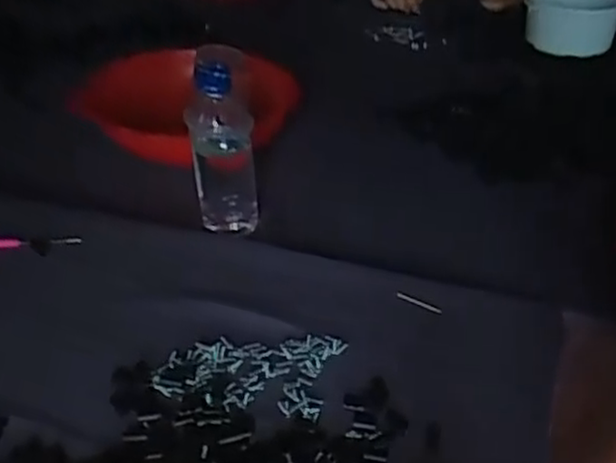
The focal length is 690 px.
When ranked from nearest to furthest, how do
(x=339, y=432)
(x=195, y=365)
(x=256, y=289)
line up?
(x=339, y=432)
(x=195, y=365)
(x=256, y=289)

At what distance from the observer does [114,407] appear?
53.6 centimetres

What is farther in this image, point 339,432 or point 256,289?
point 256,289

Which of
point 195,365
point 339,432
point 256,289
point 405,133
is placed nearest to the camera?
point 339,432

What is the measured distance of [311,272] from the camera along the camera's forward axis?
663 millimetres

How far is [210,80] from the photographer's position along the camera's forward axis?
653 mm

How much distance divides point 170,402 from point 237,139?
295 mm

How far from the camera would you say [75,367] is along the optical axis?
0.569m

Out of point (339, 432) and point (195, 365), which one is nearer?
point (339, 432)

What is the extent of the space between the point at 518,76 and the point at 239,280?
0.647m

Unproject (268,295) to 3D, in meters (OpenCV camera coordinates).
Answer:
(-0.035, 0.060, 0.634)

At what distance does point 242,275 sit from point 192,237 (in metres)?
0.078

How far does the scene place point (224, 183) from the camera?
0.773 metres

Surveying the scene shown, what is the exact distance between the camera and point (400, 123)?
980 mm

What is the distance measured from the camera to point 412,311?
2.079 feet

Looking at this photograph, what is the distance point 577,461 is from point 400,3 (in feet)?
2.984

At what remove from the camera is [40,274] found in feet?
2.245

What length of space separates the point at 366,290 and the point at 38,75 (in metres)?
0.706

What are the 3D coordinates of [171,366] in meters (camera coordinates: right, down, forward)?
(-0.109, 0.110, 0.568)

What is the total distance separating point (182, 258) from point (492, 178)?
1.352ft

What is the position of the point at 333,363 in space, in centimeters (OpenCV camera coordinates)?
(2.2, 11.2, 57.9)

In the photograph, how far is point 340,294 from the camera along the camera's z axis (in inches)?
25.14
